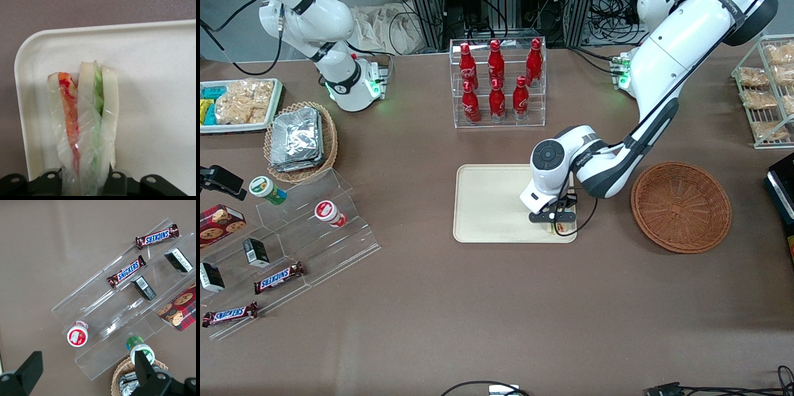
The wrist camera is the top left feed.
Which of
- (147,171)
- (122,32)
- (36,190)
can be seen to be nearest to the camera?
(36,190)

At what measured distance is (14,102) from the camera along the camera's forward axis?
19.9 cm

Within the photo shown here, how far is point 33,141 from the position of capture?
0.198m

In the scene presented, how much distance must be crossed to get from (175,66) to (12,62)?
5.73 inches

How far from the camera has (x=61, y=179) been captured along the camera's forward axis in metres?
0.123

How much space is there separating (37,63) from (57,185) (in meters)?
0.112

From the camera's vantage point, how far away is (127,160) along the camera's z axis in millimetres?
187

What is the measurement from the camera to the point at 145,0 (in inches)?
6.26

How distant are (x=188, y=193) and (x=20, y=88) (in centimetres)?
18.0

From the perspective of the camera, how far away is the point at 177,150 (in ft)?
0.582

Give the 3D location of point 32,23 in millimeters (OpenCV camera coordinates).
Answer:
(-58, -66, 180)

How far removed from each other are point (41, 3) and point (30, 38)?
0.111ft

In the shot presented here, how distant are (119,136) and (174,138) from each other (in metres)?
0.048

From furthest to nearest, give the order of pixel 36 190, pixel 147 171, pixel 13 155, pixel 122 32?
1. pixel 13 155
2. pixel 147 171
3. pixel 122 32
4. pixel 36 190

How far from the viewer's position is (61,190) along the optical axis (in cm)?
11.7

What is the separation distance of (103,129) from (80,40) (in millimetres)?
80

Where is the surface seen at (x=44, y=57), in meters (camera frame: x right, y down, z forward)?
(-0.047, -0.036, 0.182)

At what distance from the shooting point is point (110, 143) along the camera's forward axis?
0.452ft

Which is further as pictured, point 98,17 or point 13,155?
point 13,155

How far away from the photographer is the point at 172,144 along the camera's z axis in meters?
0.177

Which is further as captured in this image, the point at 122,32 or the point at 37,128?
the point at 37,128

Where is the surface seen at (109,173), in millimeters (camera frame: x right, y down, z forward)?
(7, 45, 122)
